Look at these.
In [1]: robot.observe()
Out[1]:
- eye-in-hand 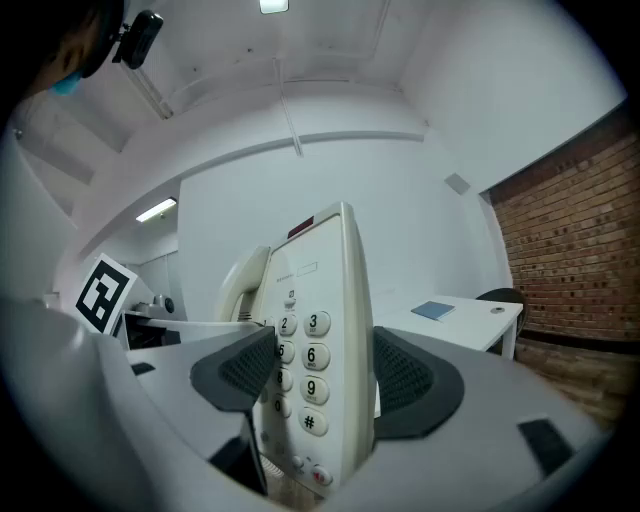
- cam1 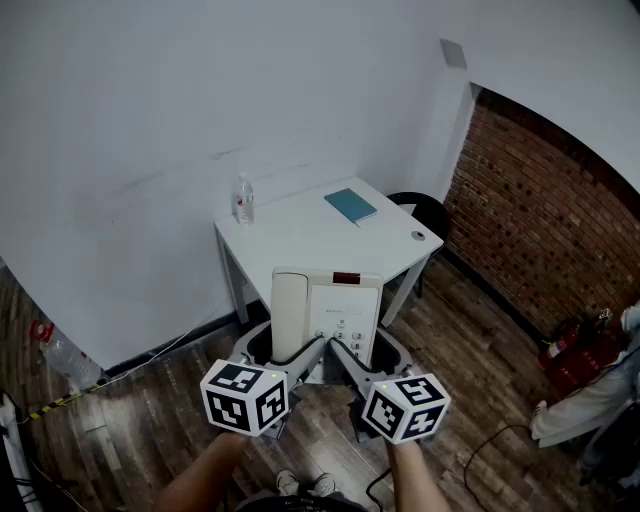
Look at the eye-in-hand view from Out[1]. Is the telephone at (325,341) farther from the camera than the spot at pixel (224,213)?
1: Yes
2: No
2
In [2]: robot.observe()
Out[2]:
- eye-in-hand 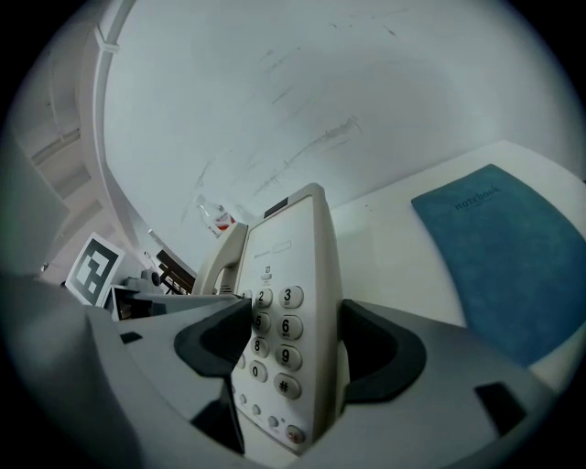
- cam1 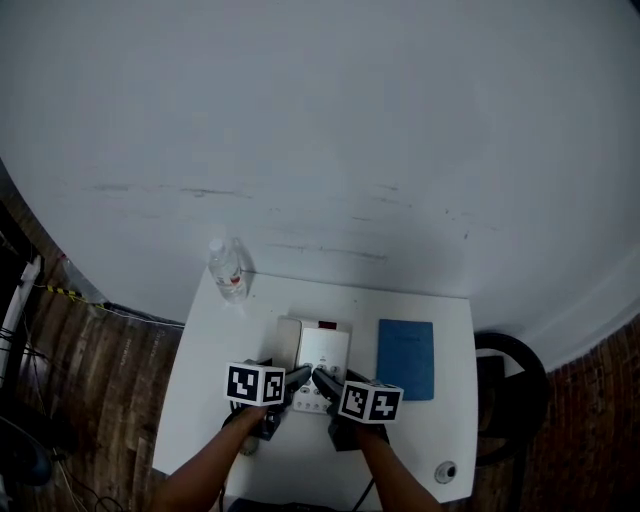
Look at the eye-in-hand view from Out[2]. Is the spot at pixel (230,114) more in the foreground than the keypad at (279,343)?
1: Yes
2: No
2
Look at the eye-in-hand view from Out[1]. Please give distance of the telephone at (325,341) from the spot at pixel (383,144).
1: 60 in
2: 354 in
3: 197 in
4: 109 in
1
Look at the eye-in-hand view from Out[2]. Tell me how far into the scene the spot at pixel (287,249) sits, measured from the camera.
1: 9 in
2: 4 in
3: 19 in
2
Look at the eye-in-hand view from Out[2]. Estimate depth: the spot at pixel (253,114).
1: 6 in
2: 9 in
2
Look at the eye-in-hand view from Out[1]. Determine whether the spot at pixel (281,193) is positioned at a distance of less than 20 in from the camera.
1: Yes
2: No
2
